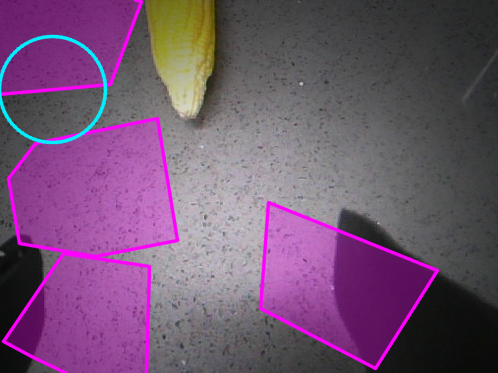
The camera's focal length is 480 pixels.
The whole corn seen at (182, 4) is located 23.5 centimeters from the end effector's fingertips.
